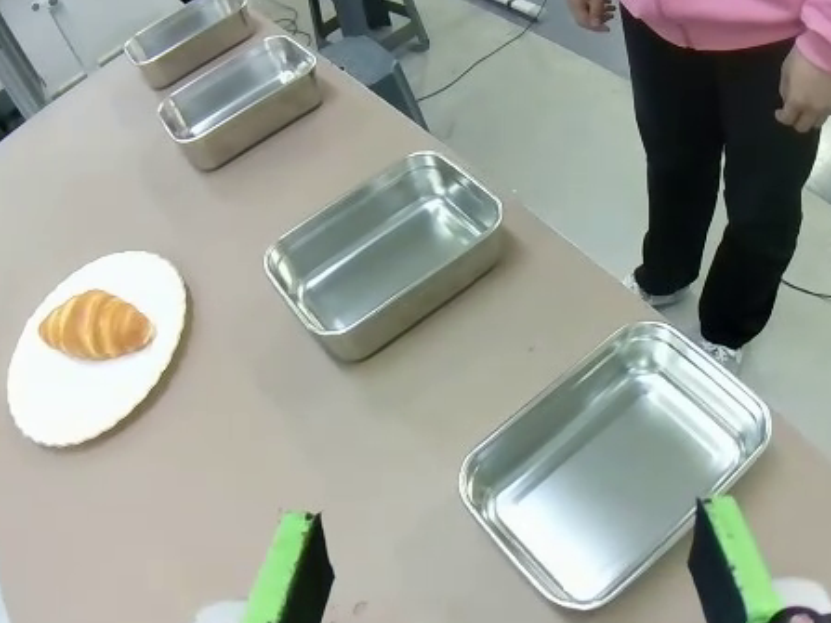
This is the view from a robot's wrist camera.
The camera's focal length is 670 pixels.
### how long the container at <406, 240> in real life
7.5 inches

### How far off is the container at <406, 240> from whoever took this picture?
23.5 inches

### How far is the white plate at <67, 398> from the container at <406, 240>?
14.2 inches

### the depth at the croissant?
22.0 inches

